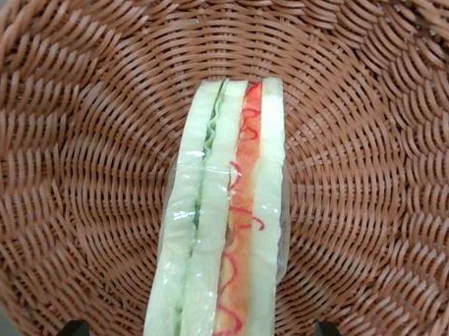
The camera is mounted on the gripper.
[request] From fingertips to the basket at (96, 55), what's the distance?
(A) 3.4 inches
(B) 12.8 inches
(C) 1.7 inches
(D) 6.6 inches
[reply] D
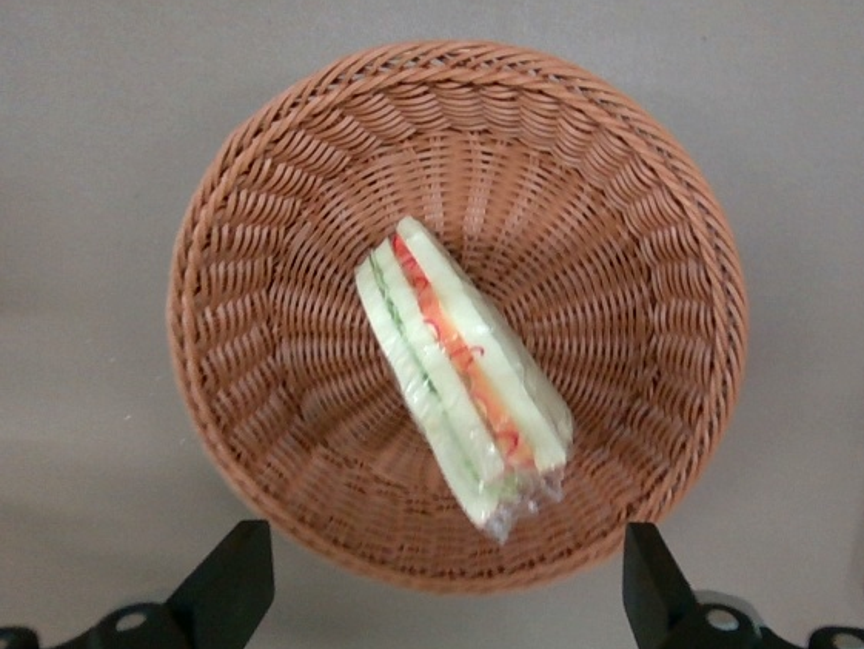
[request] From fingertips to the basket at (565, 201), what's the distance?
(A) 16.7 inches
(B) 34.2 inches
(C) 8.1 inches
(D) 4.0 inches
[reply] C
